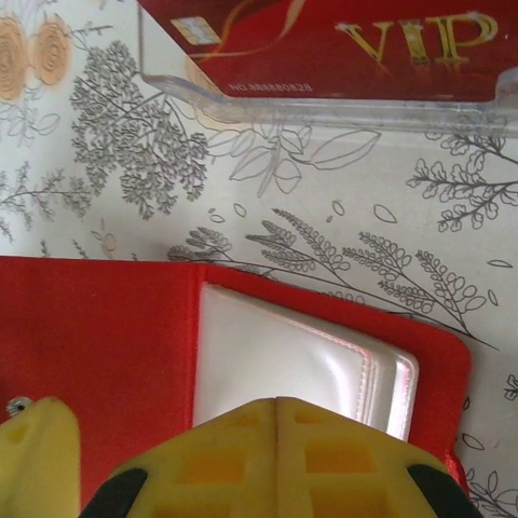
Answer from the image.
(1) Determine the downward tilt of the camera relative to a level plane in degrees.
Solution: 53
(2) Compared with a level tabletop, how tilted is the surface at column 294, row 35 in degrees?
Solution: 63
